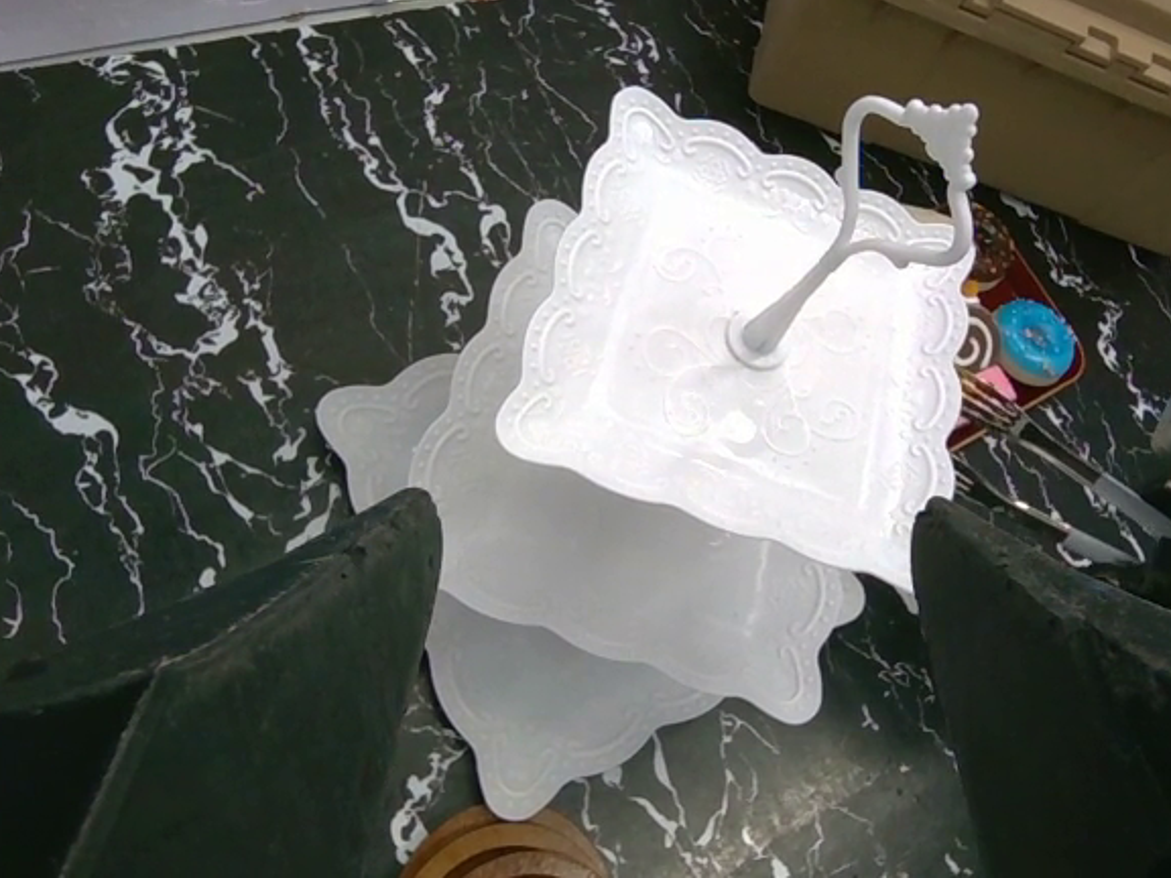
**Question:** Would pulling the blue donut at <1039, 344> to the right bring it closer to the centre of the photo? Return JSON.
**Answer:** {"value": "no"}

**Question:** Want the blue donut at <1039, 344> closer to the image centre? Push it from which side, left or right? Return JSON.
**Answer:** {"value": "right"}

